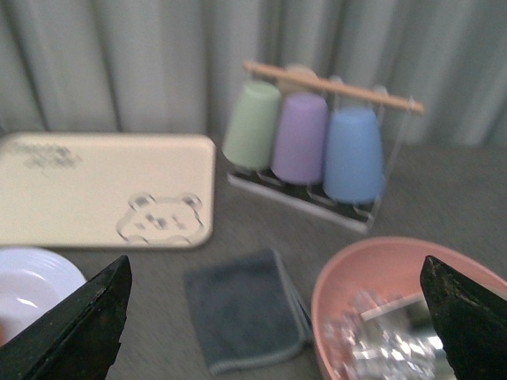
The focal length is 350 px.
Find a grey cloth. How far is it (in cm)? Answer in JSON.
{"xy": [245, 316], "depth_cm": 38.1}
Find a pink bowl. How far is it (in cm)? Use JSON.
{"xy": [363, 271], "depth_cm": 36.4}
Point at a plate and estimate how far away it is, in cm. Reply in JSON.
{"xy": [29, 279], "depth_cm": 39.5}
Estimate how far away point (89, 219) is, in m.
0.493
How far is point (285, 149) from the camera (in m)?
0.479
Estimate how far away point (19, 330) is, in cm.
36.6
